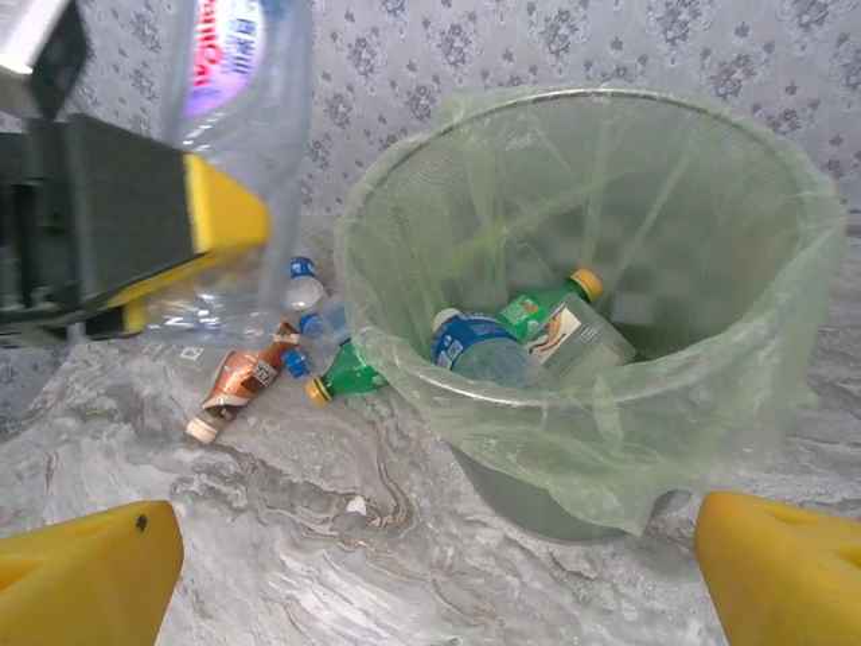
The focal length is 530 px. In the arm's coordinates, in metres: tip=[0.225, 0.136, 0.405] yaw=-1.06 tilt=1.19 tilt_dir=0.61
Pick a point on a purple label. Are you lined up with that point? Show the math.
Purple label: pixel (232, 30)
Going straight down, the gripper lands: below the image
Gap right in the image: about -0.072 m
Gap up in the image: about 0.191 m
Image right, in the arm's axes = (cos(yaw), sin(yaw)) = (cos(-1.06), sin(-1.06)) = (0.489, -0.872)
Image up, in the arm's axes = (-sin(yaw), cos(yaw)) = (0.872, 0.489)
Move = gap right * image right + gap up * image up = -0.072 * (0.489, -0.872) + 0.191 * (0.872, 0.489) = (0.131, 0.156) m
Goal = tip + move = (0.225, 0.136) + (0.131, 0.156) = (0.356, 0.292) m
Distance to move = sqrt(0.131^2 + 0.156^2) = 0.204 m
Lined up (within 0.02 m)? 0.204 >= 0.02, so no
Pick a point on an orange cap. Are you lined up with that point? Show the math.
Orange cap: pixel (589, 283)
Going straight down, the gripper lands: below the image
Gap right in the image: about 0.080 m
Gap up in the image: about 0.307 m
Image right, in the arm's axes = (cos(yaw), sin(yaw)) = (cos(-1.06), sin(-1.06)) = (0.489, -0.872)
Image up, in the arm's axes = (-sin(yaw), cos(yaw)) = (0.872, 0.489)
Move = gap right * image right + gap up * image up = 0.080 * (0.489, -0.872) + 0.307 * (0.872, 0.489) = (0.307, 0.080) m
Goal = tip + move = (0.225, 0.136) + (0.307, 0.080) = (0.532, 0.216) m
Distance to move = sqrt(0.307^2 + 0.080^2) = 0.317 m
Lined up (within 0.02 m)? 0.317 >= 0.02, so no
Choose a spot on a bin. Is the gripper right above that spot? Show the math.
Bin: pixel (704, 218)
Going straight down, the gripper lands: below the image
Gap right in the image: about 0.151 m
Gap up in the image: about 0.258 m
Image right, in the arm's axes = (cos(yaw), sin(yaw)) = (cos(-1.06), sin(-1.06)) = (0.489, -0.872)
Image up, in the arm's axes = (-sin(yaw), cos(yaw)) = (0.872, 0.489)
Move = gap right * image right + gap up * image up = 0.151 * (0.489, -0.872) + 0.258 * (0.872, 0.489) = (0.299, -0.006) m
Goal = tip + move = (0.225, 0.136) + (0.299, -0.006) = (0.524, 0.130) m
Distance to move = sqrt(0.299^2 + (-0.006)^2) = 0.299 m
Lined up (within 0.02 m)? 0.299 >= 0.02, so no
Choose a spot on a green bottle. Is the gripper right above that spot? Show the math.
Green bottle: pixel (533, 306)
Going straight down, the gripper lands: below the image
Gap right in the image: about 0.027 m
Gap up in the image: about 0.279 m
Image right, in the arm's axes = (cos(yaw), sin(yaw)) = (cos(-1.06), sin(-1.06)) = (0.489, -0.872)
Image up, in the arm's axes = (-sin(yaw), cos(yaw)) = (0.872, 0.489)
Move = gap right * image right + gap up * image up = 0.027 * (0.489, -0.872) + 0.279 * (0.872, 0.489) = (0.256, 0.113) m
Goal = tip + move = (0.225, 0.136) + (0.256, 0.113) = (0.481, 0.249) m
Distance to move = sqrt(0.256^2 + 0.113^2) = 0.280 m
Lined up (within 0.02 m)? 0.280 >= 0.02, so no
